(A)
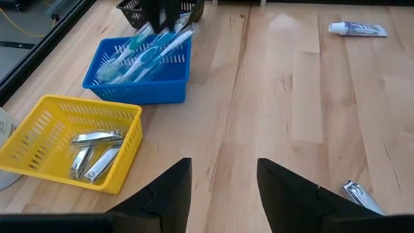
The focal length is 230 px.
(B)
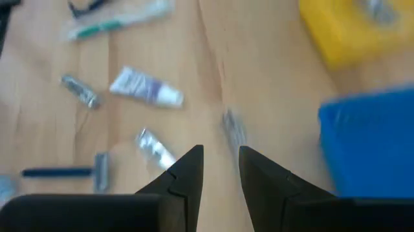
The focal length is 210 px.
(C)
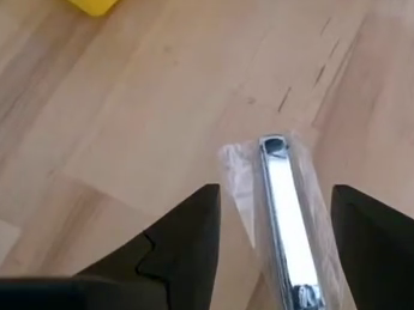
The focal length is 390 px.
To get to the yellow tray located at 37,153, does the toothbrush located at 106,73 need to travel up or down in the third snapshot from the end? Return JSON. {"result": "down"}
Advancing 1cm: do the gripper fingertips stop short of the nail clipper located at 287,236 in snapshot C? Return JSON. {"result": true}
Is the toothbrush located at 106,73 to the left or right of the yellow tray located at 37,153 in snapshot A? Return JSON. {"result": "right"}
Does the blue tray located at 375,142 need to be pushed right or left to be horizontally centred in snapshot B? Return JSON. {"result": "left"}
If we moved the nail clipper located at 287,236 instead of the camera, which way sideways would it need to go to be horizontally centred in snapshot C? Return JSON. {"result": "left"}
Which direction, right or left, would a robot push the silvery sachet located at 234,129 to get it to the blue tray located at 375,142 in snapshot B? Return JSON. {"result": "right"}
